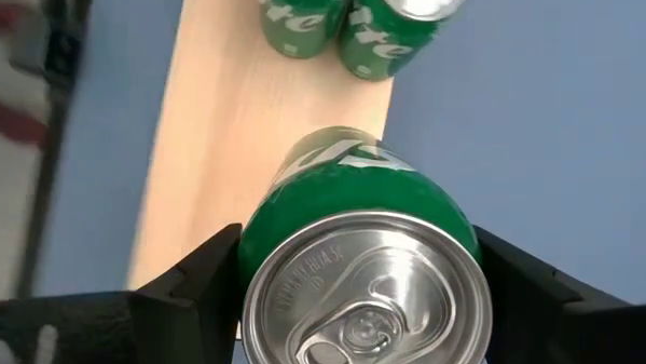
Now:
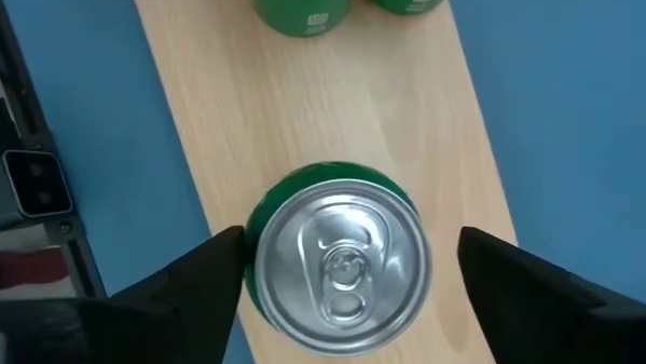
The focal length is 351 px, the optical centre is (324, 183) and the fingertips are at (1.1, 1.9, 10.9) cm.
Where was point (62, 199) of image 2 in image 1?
[69, 72]
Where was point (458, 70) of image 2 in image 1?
[375, 130]
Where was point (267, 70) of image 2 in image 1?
[249, 62]
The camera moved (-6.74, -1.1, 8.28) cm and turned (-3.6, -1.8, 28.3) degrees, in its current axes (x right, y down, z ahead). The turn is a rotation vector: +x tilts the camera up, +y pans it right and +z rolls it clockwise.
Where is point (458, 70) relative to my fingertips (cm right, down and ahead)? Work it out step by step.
Same point in image 1: (375, 130)
Lens distortion: small
With the camera's turn undone = (375, 130) rotated by (3.6, 1.8, -28.3) degrees = (349, 87)
Disparity in x = 349 − 458 = -109 px
Pixels from centre = 349 − 324 = 25 px
Depth = (focal length × move right − pixels from centre × move ahead) / disparity = (351 × (-6.74) − 25 × 8.28) / (-109) = (-2365.74 − 207) / (-109) = -2572.74 / (-109) = 23.6 cm
Right of the camera = (x − centre x) × depth / focal length = (458 − 324) × 23.6 / 351 = 9.0 cm
Down from the camera = (y − centre y) × depth / focal length = (70 − 183) × 23.6 / 351 = -7.6 cm
From the fingertips = (right, down, depth) − fingertips = (9.0, -7.6, 23.6) − (1.1, 1.9, 10.9) = (7.9, -9.5, 12.7) cm
Between the fingers? no
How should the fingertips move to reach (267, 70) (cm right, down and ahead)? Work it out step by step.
Same point in image 1: (249, 62)
Lens distortion: small
With the camera's turn undone = (249, 62) rotated by (3.6, 1.8, -28.3) degrees = (205, 87)
Disparity in x = 205 − 267 = -62 px
Pixels from centre = 205 − 324 = -119 px
Depth = (focal length × move right − pixels from centre × move ahead) / disparity = (351 × (-6.74) − (-119) × 8.28) / (-62) = (-2365.74 − (-985.32)) / (-62) = -1380.42 / (-62) = 22.3 cm
Right of the camera = (x − centre x) × depth / focal length = (267 − 324) × 22.3 / 351 = -3.6 cm
Down from the camera = (y − centre y) × depth / focal length = (70 − 183) × 22.3 / 351 = -7.2 cm
From the fingertips = (right, down, depth) − fingertips = (-3.6, -7.2, 22.3) − (1.1, 1.9, 10.9) = (-4.7, -9.1, 11.4) cm
Between the fingers? no
